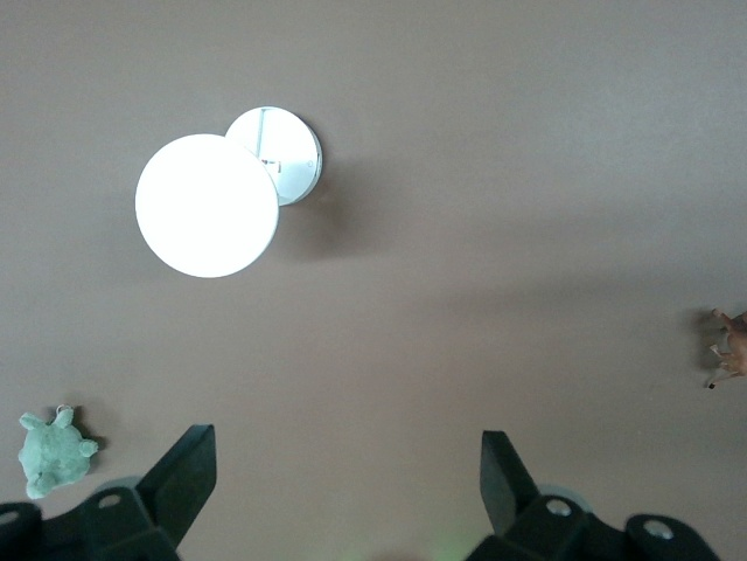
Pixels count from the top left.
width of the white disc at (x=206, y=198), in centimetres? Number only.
11.5

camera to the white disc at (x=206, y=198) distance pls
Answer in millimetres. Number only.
371

